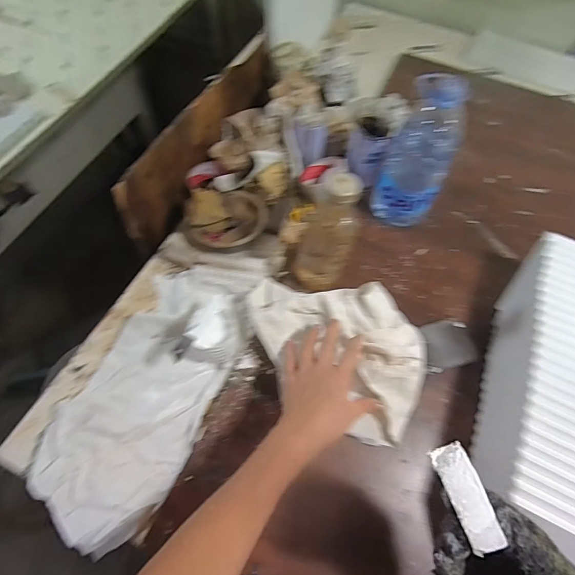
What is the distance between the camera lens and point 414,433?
0.489m

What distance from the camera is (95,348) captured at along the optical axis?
558mm

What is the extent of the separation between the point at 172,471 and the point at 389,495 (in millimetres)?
292

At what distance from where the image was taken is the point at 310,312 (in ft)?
1.807

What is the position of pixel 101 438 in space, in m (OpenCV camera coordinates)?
(-0.259, 0.210, 0.488)

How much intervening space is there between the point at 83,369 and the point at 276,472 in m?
0.364

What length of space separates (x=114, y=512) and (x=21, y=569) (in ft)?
5.089

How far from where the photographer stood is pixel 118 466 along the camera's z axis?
0.479 metres

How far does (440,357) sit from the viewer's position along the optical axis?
1.713 ft

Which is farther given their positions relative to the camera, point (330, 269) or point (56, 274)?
point (56, 274)

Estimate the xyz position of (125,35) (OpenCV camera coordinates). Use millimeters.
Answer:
(-465, -724, 1006)

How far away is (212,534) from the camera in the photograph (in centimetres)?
32.9

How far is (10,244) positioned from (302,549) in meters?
1.673

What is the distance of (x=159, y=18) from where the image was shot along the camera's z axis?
102.5cm

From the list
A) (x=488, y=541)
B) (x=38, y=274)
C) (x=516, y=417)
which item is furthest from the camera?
(x=38, y=274)

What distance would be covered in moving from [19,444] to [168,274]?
32.4 centimetres

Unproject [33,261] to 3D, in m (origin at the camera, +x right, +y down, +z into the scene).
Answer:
(-1.189, -0.123, 1.639)

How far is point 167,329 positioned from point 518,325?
525 mm

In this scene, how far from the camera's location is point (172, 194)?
0.680 m

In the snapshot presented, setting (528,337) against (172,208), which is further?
(172,208)

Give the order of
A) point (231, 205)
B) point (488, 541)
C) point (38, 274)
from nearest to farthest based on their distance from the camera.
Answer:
point (488, 541) < point (231, 205) < point (38, 274)

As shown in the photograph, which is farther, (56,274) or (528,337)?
(56,274)

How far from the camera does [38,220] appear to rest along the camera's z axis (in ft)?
5.185
